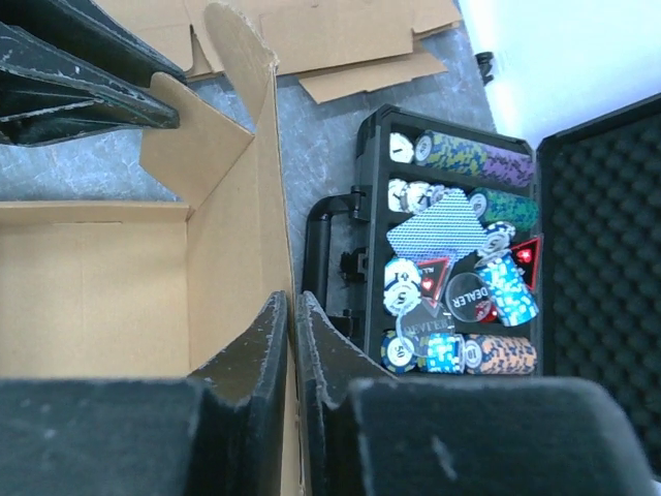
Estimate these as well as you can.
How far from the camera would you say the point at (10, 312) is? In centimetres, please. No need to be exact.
35 centimetres
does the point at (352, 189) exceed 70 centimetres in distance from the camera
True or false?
false
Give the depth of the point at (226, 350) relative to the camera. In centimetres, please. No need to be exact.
9 centimetres
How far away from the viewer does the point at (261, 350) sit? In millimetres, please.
93 millimetres
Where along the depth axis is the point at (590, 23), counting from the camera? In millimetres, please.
482 millimetres
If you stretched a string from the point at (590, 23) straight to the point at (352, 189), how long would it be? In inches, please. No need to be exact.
12 inches
